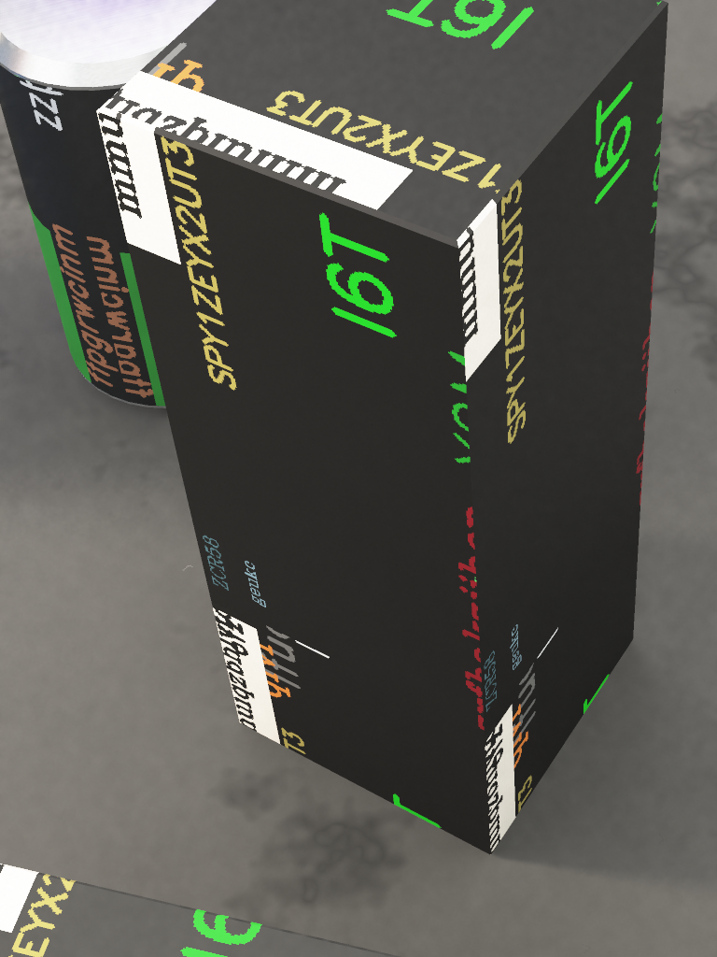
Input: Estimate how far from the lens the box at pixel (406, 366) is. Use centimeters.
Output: 32.2 centimeters.
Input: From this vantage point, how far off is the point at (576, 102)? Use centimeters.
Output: 31.2 centimeters.
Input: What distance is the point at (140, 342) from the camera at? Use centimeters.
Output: 51.5 centimeters.
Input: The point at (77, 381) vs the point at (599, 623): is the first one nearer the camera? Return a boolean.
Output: False
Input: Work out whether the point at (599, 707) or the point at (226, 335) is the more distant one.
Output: The point at (599, 707).
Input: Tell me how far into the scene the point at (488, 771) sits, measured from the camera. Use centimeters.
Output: 41.2 centimeters.
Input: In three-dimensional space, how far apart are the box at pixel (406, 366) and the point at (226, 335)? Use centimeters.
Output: 4.2 centimeters.
